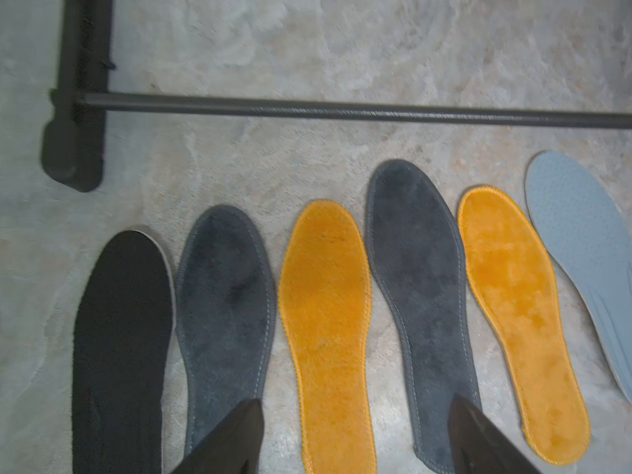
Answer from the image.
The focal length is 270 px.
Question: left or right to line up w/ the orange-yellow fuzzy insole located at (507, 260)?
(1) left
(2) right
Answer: (2) right

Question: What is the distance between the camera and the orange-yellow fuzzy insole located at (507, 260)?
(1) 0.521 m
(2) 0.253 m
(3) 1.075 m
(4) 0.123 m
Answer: (2) 0.253 m

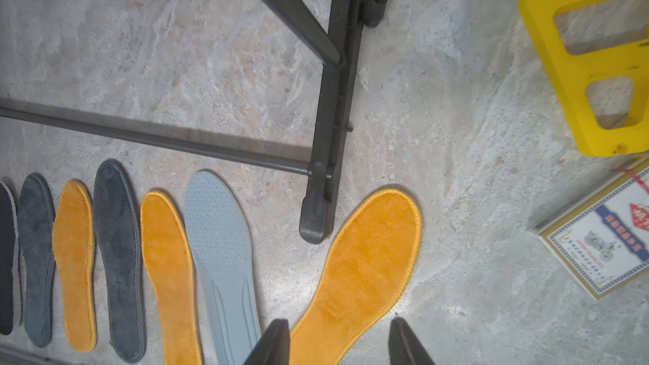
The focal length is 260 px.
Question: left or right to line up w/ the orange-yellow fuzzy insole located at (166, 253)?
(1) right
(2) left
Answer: (2) left

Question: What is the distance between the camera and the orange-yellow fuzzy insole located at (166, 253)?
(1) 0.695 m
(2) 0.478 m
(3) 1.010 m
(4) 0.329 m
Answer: (4) 0.329 m

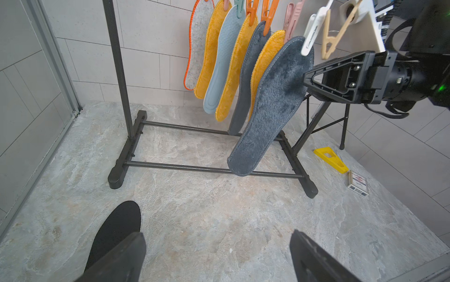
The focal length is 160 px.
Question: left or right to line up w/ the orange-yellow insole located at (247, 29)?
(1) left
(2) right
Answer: (2) right

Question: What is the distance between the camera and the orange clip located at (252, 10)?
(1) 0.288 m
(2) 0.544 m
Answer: (1) 0.288 m

